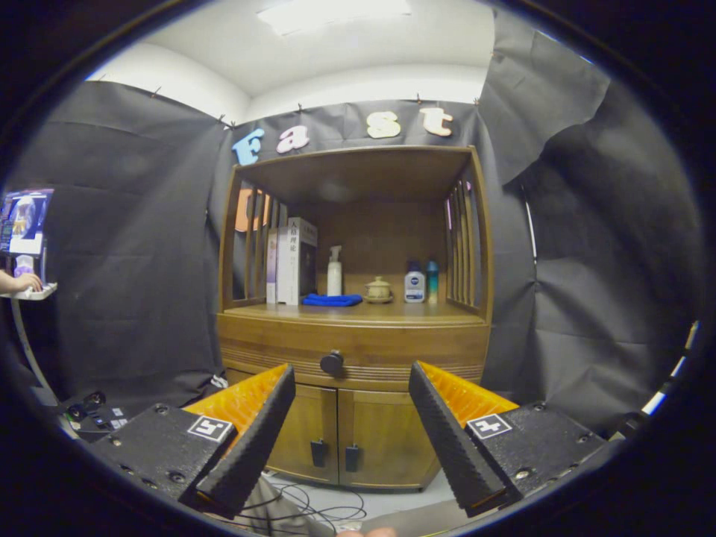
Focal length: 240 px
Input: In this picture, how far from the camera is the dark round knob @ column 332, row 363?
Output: 14.1 in
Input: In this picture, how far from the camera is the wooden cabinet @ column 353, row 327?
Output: 15.8 in
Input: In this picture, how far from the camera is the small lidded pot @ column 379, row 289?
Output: 26.5 in
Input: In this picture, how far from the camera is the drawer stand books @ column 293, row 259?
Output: 25.0 in
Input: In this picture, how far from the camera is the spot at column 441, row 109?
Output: 42.3 in
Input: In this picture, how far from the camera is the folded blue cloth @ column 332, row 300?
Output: 24.8 in
